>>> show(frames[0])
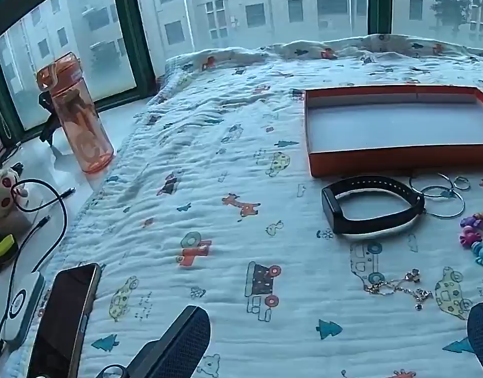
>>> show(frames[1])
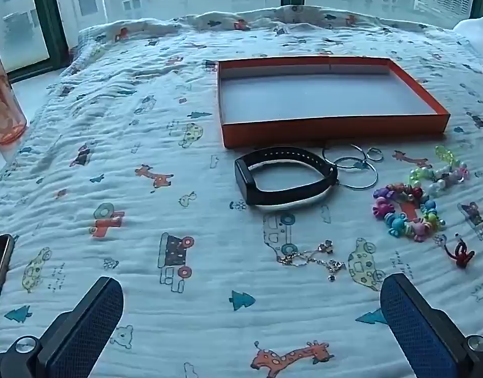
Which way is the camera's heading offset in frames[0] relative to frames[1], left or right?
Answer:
left
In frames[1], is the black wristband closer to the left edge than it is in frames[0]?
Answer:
yes
